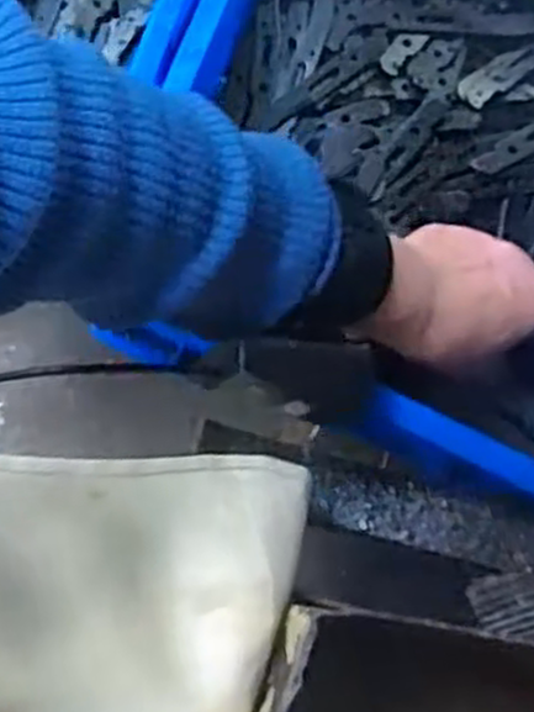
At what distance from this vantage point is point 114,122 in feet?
0.89

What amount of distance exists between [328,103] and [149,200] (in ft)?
1.00

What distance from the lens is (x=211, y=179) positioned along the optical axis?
0.986 ft

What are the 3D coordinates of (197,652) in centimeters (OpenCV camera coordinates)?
(-2.7, 11.0, 36.9)

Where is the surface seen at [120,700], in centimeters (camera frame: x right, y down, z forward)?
(-5.3, 11.9, 34.3)

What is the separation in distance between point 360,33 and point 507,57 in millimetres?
95

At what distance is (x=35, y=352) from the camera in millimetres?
1207

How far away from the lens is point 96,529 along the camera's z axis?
0.40m

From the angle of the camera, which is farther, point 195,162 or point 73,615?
point 73,615

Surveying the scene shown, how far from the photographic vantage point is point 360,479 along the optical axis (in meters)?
0.50

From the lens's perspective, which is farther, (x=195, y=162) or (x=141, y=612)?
(x=141, y=612)

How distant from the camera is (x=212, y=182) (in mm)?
301

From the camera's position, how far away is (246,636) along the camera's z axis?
38.1 cm

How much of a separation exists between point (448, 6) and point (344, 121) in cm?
11.0

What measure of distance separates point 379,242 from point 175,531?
14.9 centimetres

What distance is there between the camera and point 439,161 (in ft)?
1.85

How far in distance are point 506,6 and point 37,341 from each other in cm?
80.2

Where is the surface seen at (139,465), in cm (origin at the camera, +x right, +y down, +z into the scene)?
(-5.8, 4.9, 42.8)

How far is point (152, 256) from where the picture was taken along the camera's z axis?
297 mm

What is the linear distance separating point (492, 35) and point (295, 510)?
342 millimetres
